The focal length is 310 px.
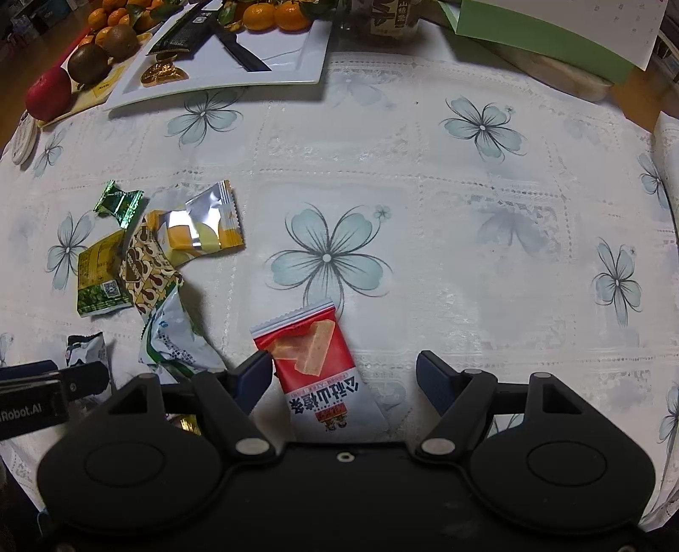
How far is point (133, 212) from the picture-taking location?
0.211 m

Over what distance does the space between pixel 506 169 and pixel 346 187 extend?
0.134 meters

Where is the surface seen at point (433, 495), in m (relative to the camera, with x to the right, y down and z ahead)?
(0.015, 0.037, 0.043)

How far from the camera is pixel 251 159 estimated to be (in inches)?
9.01

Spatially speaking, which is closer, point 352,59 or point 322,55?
point 322,55

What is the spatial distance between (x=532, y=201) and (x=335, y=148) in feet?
0.539

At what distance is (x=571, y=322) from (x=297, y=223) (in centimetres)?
21.8

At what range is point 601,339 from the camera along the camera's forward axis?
0.191 meters

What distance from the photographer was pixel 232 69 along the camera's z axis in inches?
10.03

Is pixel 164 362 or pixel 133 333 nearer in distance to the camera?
pixel 164 362

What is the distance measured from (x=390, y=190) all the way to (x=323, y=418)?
159 mm

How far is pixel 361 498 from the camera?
0.044 m

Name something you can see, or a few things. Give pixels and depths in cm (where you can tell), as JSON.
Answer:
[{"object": "apple", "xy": [49, 96]}, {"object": "green box", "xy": [539, 38], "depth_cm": 21.4}, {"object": "heart-print packet", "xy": [141, 267], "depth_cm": 17.6}, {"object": "white tray", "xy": [293, 63], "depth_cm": 25.2}, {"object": "red-and-white packet", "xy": [318, 374], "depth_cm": 15.7}]

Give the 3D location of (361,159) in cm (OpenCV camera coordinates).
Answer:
(1.1, -9.0, 22.9)

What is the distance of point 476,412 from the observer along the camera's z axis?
69 millimetres

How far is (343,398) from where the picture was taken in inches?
6.04

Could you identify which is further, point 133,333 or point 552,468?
point 133,333

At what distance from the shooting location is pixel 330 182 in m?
0.223
